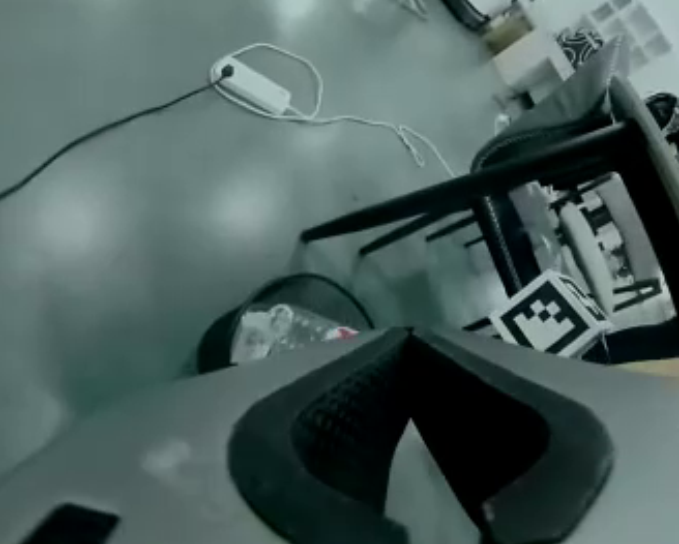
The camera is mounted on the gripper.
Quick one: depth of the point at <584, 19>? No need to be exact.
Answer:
~205 cm
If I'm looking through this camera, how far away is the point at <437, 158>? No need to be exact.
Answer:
~128 cm
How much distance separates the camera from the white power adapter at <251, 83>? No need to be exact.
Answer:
~75 cm
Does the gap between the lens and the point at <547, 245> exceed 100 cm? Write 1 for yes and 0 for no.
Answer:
0
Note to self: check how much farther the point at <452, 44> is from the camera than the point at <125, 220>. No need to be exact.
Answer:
~146 cm
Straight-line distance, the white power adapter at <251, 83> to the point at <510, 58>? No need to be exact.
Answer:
~343 cm
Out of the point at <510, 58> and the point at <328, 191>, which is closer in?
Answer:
the point at <328, 191>
